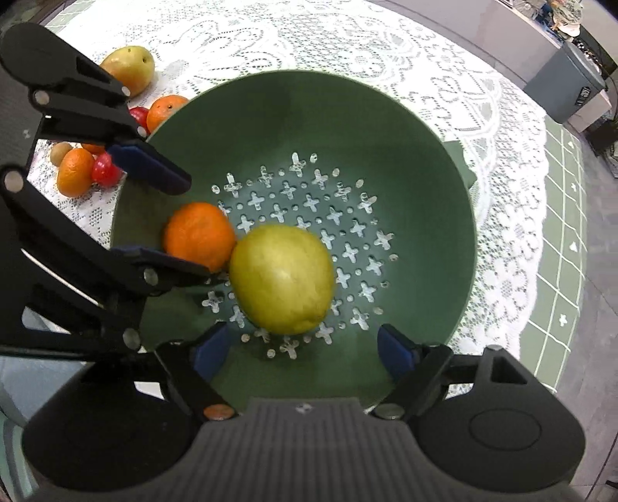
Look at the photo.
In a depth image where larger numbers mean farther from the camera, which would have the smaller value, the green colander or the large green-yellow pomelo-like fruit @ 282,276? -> the large green-yellow pomelo-like fruit
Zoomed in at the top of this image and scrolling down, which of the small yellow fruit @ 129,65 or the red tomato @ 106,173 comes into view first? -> the small yellow fruit
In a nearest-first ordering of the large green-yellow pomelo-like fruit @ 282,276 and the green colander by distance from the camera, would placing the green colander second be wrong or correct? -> correct
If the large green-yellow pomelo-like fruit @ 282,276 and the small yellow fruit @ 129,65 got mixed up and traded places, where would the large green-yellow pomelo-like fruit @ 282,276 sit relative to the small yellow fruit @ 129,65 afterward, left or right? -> left
